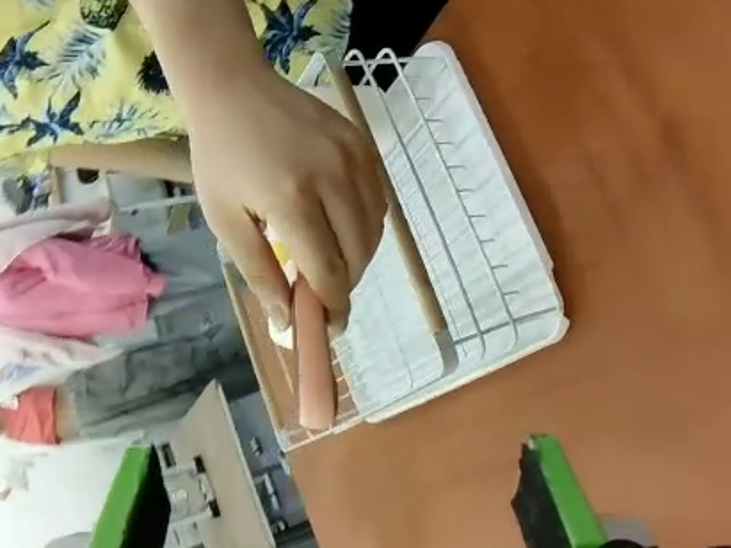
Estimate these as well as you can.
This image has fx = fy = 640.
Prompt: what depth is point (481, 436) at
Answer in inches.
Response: 27.2

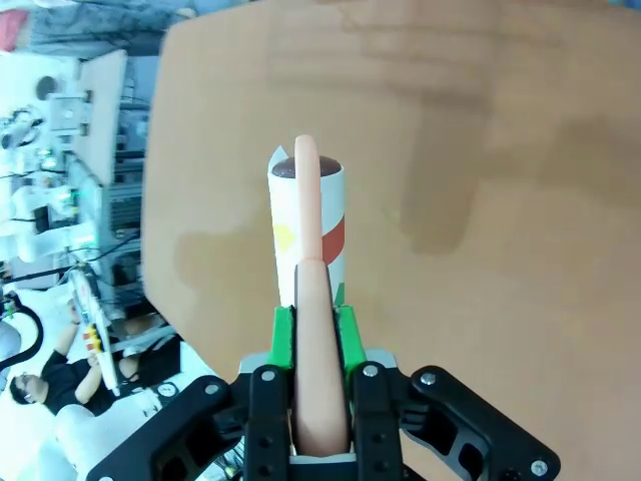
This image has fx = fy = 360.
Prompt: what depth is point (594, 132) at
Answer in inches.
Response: 7.5

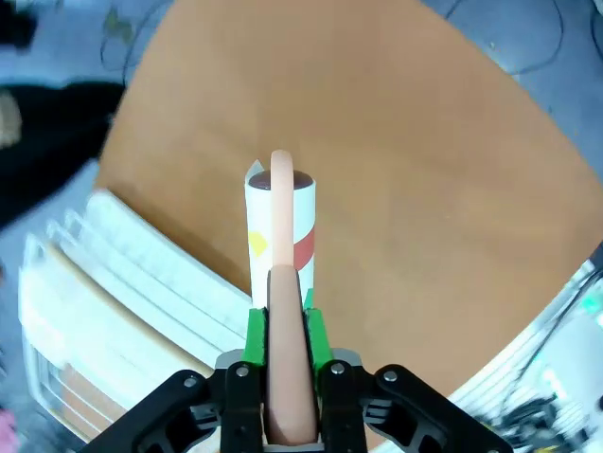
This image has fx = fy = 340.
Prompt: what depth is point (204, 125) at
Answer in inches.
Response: 14.3

